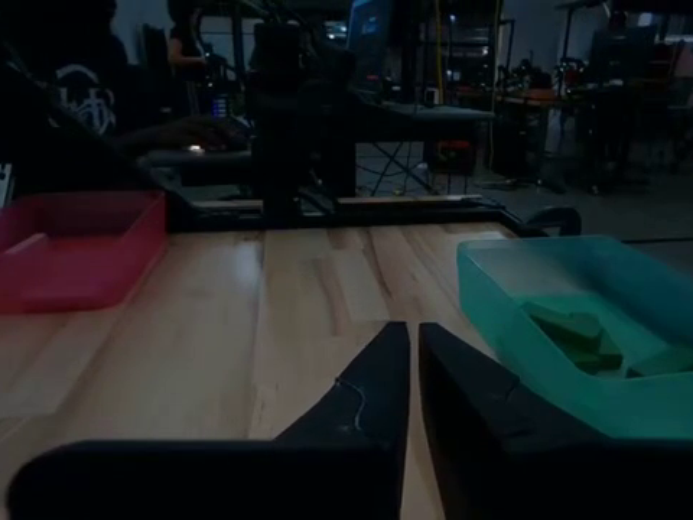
Q: How far is the surface at (568,188) from where the picture was taken (mm)? No need to be exact.
A: Along the camera's viewing axis, the surface at (568,188) is 4407 millimeters out.
Q: How far is the surface at (288,373) from where the picture was taken (mm)? No need to be exact.
A: Along the camera's viewing axis, the surface at (288,373) is 394 millimeters out.
Q: How far is the surface at (347,239) from where the picture was taken (mm)? No need to be exact.
A: Along the camera's viewing axis, the surface at (347,239) is 704 millimeters out.
Q: How far is the surface at (667,425) from where the picture was taken (mm)? No need to be exact.
A: Along the camera's viewing axis, the surface at (667,425) is 291 millimeters out.
